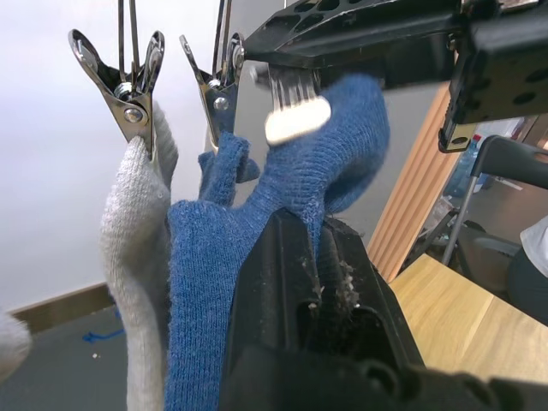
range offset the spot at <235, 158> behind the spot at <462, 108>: 2 cm
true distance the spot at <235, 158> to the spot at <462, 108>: 8 cm
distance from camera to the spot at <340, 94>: 11 cm
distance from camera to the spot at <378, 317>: 6 cm
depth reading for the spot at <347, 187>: 11 cm
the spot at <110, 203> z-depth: 11 cm
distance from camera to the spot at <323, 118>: 10 cm
